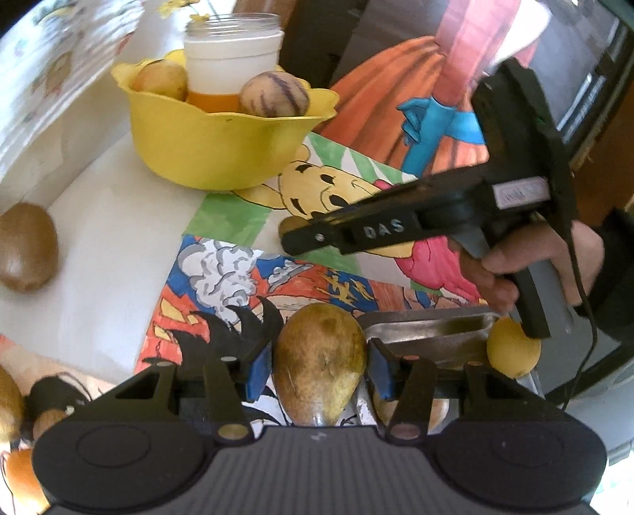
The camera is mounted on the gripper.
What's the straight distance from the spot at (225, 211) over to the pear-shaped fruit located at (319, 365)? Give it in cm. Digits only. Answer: 17
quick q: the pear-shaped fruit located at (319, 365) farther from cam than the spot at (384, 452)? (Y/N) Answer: Y
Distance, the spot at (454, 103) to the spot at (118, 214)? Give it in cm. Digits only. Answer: 67
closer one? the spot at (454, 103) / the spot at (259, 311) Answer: spot at (259, 311)
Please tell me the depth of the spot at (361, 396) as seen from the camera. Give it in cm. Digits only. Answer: 17
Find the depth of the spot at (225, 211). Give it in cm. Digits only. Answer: 24
